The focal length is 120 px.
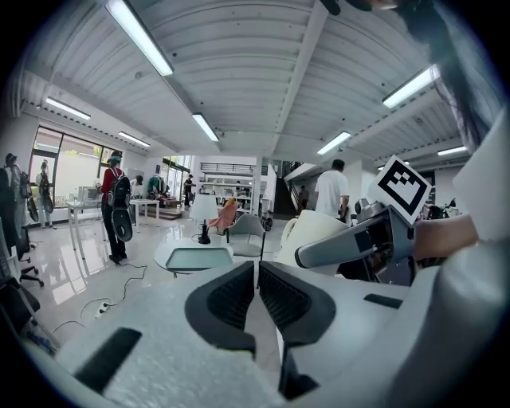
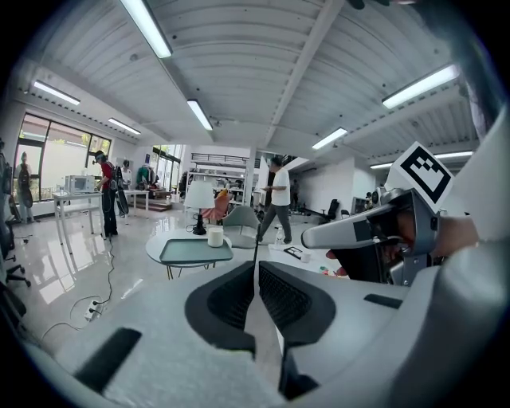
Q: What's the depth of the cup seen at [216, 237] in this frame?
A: Looks like 0.61 meters.
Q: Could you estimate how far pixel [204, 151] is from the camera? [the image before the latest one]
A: Maybe 4.22 meters.
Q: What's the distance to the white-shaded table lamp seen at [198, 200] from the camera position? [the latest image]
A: Somewhere near 0.71 meters.
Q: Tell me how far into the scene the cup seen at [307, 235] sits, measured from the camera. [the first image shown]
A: Approximately 0.15 meters.
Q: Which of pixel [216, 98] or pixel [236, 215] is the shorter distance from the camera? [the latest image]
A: Pixel [236, 215], by the look of it.
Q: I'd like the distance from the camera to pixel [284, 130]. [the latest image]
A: 3.03 meters or so.
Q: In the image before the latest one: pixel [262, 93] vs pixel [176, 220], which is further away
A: Pixel [176, 220] lies farther out.
